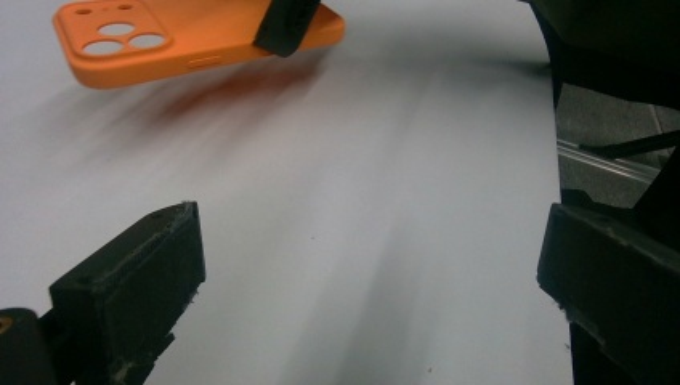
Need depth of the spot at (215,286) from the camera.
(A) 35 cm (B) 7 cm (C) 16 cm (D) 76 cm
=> C
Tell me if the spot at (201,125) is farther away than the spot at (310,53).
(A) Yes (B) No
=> B
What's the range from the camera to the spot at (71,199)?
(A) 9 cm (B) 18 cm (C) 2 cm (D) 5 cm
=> B
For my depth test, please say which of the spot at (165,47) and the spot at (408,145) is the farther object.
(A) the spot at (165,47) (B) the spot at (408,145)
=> B
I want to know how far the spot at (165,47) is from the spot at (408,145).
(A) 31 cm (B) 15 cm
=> B
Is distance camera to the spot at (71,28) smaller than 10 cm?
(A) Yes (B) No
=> B
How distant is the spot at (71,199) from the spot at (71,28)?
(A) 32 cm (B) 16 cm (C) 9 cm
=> C
